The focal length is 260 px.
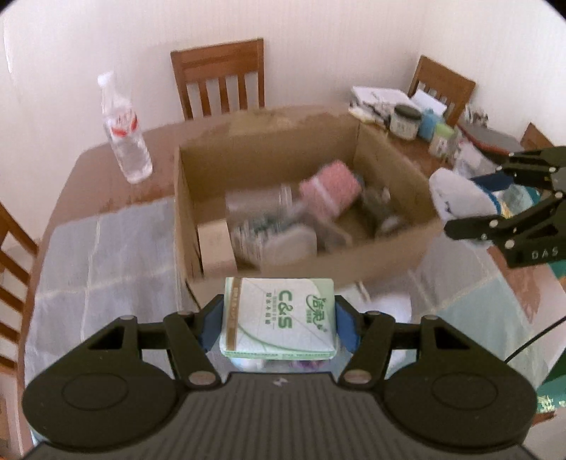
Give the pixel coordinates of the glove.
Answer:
(460, 198)

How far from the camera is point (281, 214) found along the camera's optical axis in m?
0.33

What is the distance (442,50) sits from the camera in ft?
2.94

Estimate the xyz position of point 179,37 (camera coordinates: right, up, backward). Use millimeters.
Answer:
(-404, 807, -777)

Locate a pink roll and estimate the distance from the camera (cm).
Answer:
(333, 188), 35.2 cm

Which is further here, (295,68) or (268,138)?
(295,68)

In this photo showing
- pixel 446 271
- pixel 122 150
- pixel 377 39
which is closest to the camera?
pixel 446 271

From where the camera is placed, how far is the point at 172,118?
40.96 inches

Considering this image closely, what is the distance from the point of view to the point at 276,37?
2.958 feet

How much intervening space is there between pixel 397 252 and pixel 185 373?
0.25 m

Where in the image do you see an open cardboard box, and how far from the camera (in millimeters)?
[396,156], 327 millimeters

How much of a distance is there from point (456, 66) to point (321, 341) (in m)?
1.43

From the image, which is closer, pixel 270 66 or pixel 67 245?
pixel 67 245

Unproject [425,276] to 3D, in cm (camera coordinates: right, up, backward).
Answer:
(20.2, -5.4, -32.3)

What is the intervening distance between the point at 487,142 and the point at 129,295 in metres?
0.56

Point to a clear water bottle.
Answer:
(124, 134)

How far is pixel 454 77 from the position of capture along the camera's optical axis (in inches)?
34.76

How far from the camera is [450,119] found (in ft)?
3.25

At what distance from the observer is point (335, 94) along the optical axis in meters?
1.20

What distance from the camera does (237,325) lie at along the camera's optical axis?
0.12 metres

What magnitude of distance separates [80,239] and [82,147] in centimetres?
95.6
